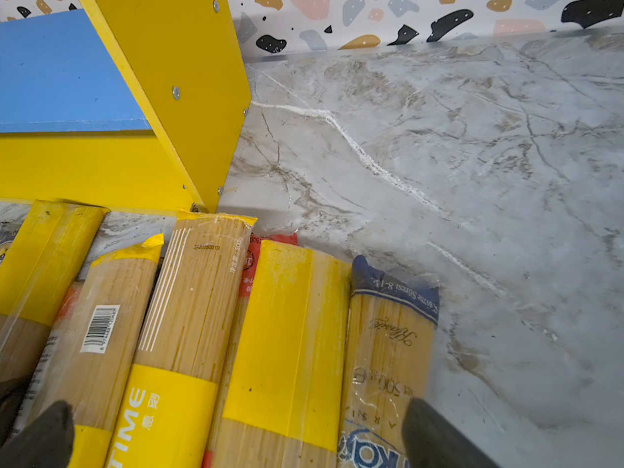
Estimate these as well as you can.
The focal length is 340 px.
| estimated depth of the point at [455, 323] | 31 centimeters |
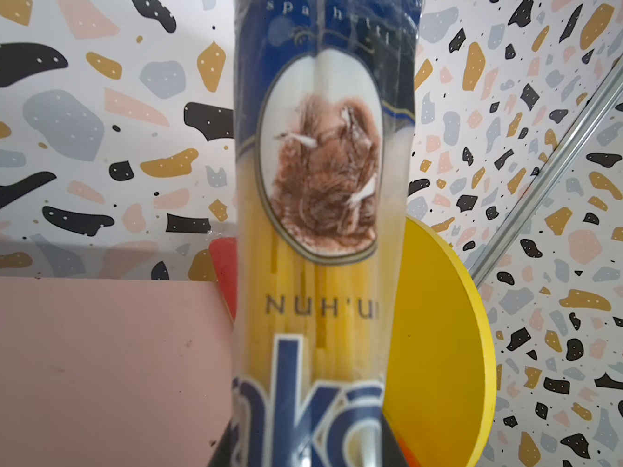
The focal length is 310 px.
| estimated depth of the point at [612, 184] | 57 centimeters |
